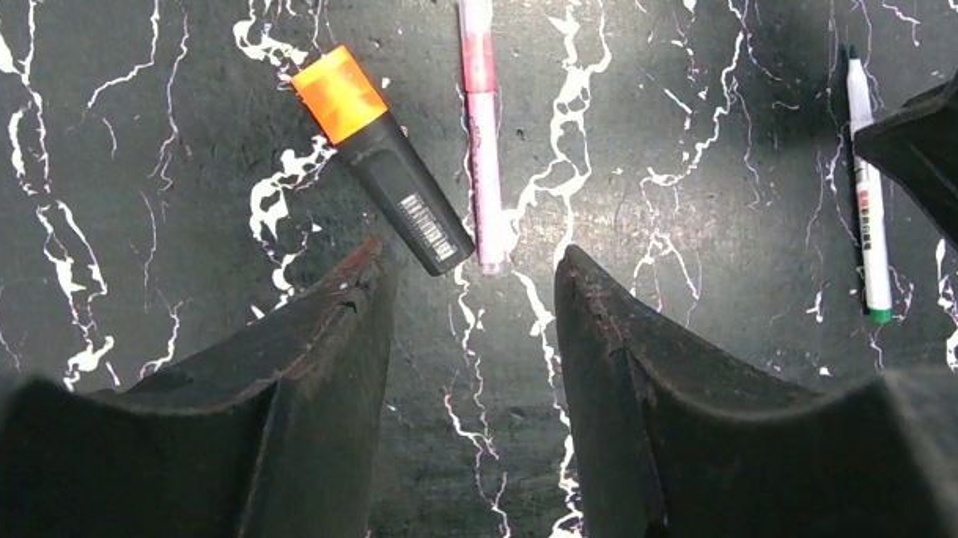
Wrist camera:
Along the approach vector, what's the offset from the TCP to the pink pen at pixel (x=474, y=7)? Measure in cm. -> Approximately 15.1 cm
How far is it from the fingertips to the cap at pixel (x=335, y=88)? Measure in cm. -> Approximately 14.7 cm
